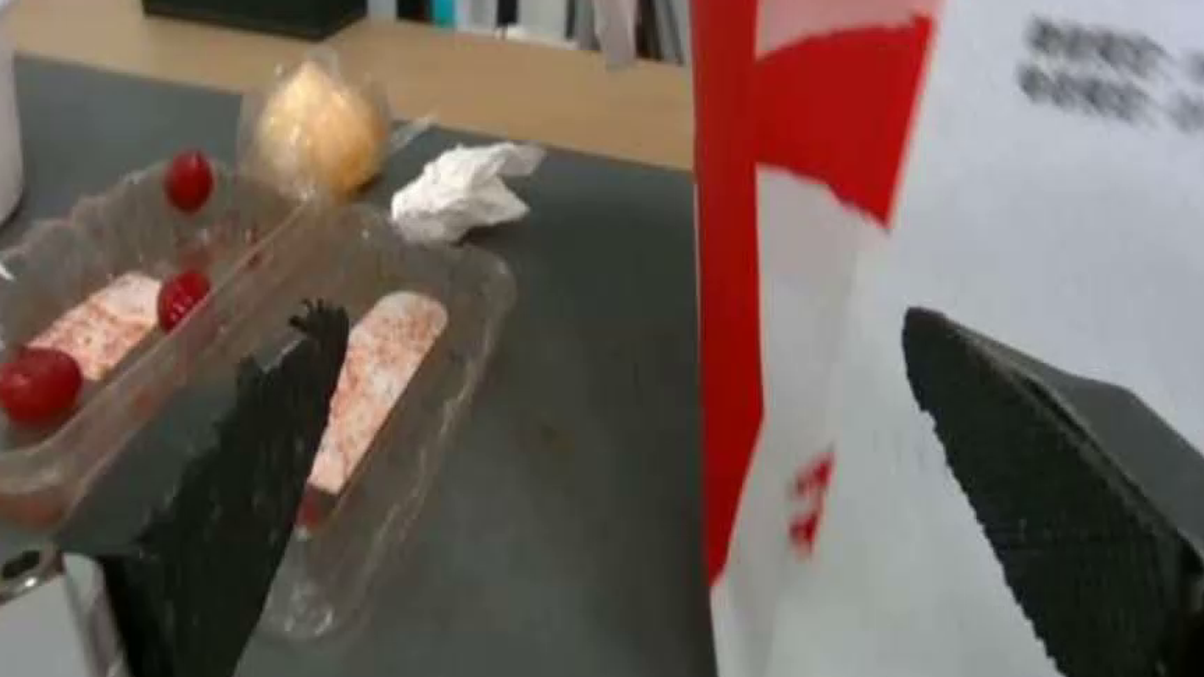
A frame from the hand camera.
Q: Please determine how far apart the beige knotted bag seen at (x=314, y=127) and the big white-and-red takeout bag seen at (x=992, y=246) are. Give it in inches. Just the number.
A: 15.1
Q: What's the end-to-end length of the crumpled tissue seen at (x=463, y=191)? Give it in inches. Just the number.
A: 3.9
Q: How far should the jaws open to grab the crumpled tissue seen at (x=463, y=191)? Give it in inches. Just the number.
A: 2.1
